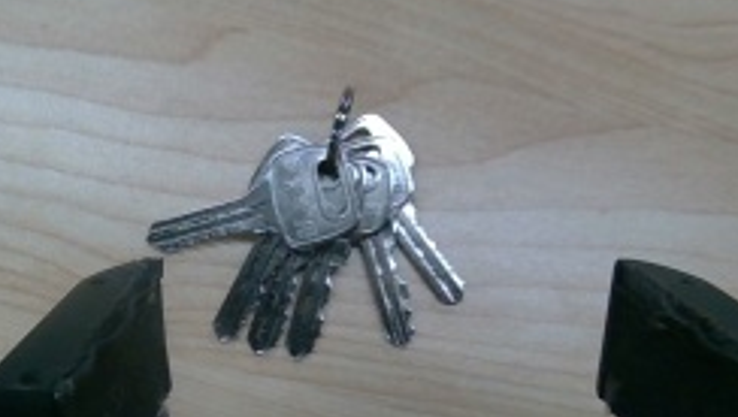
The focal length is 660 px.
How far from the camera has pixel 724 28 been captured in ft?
0.600

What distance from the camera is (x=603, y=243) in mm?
167

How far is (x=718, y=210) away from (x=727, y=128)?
22 millimetres

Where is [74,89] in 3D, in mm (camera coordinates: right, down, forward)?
(-74, -30, 163)

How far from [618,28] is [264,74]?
0.093 m

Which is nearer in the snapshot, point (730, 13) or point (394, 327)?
point (394, 327)

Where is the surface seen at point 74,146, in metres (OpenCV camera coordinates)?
(-0.073, -0.015, 0.160)

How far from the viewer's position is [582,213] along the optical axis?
0.552ft

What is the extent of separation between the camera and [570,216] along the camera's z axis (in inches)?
6.60

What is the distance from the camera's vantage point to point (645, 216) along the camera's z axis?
17.0 centimetres

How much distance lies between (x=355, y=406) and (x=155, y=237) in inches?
2.46

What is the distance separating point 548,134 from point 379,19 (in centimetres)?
5.2

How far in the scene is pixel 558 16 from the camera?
17.9 centimetres

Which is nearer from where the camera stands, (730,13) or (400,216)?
(400,216)

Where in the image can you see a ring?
[346, 104]

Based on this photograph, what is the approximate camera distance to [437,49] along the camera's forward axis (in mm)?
174

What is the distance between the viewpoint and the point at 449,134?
169 mm
